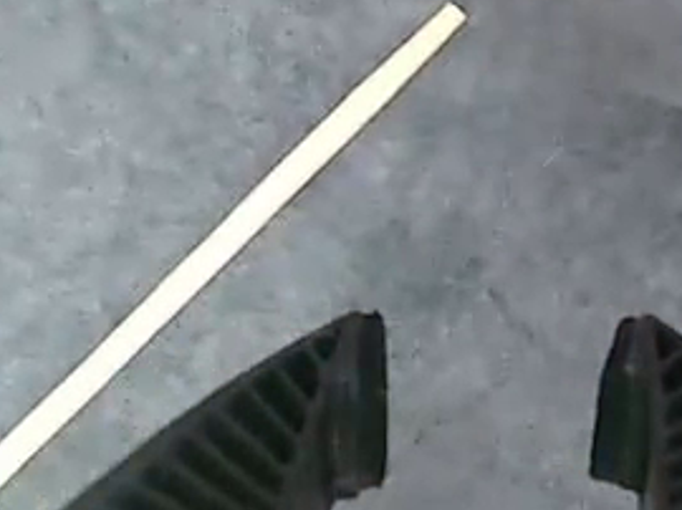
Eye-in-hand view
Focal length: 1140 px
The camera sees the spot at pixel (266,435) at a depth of 0.112 m.
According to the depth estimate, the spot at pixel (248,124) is 0.212 m from the camera.
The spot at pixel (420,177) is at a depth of 0.213 m.
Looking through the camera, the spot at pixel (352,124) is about 0.211 m away.
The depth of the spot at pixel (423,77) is 0.211 m.
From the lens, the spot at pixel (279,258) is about 0.215 m away.
